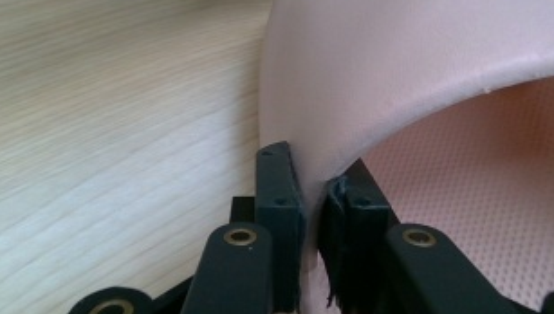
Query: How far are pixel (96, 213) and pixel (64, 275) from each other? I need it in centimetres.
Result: 2.4
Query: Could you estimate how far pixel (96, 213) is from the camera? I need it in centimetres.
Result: 14.5
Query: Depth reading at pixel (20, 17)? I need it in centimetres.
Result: 16.2
